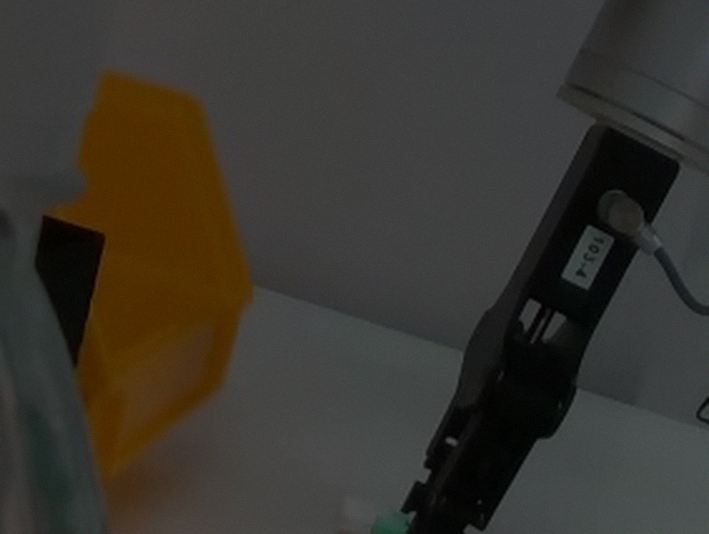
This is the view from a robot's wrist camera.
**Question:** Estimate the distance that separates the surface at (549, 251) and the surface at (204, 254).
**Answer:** 5.1 in or so.

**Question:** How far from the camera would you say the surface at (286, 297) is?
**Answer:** Depth: 31.2 in.

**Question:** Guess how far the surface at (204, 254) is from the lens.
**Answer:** About 20.5 in.

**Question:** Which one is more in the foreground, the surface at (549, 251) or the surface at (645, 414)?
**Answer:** Going with the surface at (549, 251).

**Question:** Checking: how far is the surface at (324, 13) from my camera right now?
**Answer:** 31.5 in from the camera.

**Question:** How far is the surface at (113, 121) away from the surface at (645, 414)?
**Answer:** Looks like 13.5 in.

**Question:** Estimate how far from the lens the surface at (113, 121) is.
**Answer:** Depth: 20.2 in.

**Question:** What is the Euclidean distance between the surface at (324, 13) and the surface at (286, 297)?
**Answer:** Roughly 5.9 in in a straight line.

